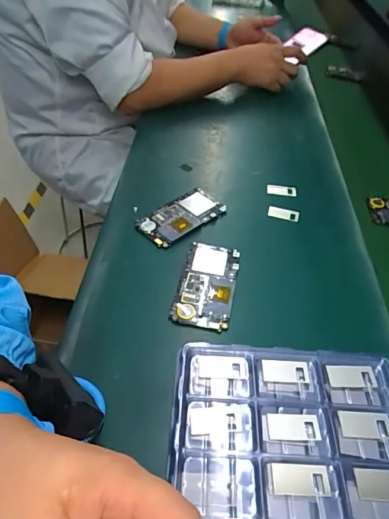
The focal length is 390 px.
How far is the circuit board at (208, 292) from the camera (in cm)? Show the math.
Endpoints: (214, 245), (198, 327)
True span: about 9.9 cm
Span in the image = sqrt((214 - 198)^2 + (327 - 245)^2) = 84 px
Depth = focal length * true span / span in the image = 390 * 9.9 / 84 = 46.0 cm
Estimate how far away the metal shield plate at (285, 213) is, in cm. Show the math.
Endpoints: (267, 210), (299, 217)
True span: about 4.7 cm
Span in the image = sqrt((299 - 267)^2 + (217 - 210)^2) = 33 px
Depth = focal length * true span / span in the image = 390 * 4.7 / 33 = 55.5 cm
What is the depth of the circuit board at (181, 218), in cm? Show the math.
Endpoints: (145, 237), (213, 198)
True span: about 11.1 cm
Span in the image = sqrt((213 - 145)^2 + (237 - 198)^2) = 78 px
Depth = focal length * true span / span in the image = 390 * 11.1 / 78 = 55.5 cm
